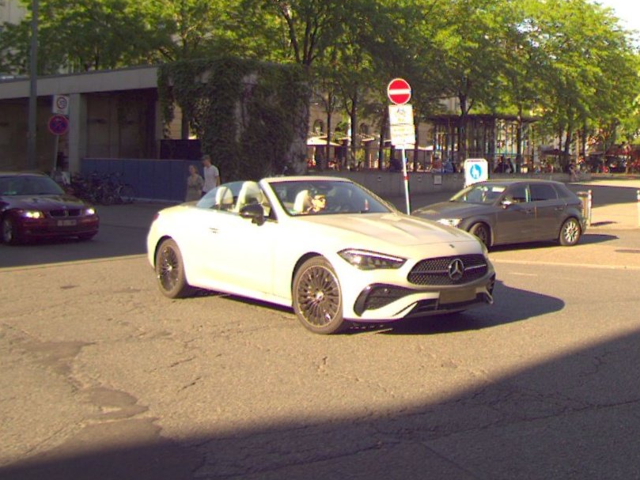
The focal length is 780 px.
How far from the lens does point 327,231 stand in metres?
7.00

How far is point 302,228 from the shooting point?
285 inches

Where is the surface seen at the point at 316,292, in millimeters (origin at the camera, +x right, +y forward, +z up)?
(-22, 7178, -449)

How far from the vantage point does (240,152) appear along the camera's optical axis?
2712cm

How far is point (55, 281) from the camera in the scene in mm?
10962

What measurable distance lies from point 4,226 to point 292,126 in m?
14.3

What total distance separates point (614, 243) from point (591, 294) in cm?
715

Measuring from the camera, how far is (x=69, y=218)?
16458mm

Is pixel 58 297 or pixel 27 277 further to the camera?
pixel 27 277

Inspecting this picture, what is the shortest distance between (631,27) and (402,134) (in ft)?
140

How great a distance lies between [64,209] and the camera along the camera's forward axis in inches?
657

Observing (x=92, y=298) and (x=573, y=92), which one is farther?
(x=573, y=92)

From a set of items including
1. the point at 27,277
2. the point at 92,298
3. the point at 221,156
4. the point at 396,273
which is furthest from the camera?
the point at 221,156

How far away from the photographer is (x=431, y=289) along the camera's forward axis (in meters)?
6.79

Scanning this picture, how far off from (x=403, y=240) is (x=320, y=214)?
1106 mm

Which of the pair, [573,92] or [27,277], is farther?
[573,92]

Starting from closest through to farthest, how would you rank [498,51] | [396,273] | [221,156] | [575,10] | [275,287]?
[396,273], [275,287], [221,156], [498,51], [575,10]

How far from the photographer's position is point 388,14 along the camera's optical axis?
31476 mm

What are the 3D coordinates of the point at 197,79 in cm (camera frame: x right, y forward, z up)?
(-425, 2743, 543)

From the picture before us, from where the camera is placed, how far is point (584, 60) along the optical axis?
48.5 meters

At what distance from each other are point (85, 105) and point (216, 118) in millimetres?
9803

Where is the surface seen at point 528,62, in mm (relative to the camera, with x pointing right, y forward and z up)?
(12325, 44482, 10089)

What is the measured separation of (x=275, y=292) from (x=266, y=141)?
20.9 metres
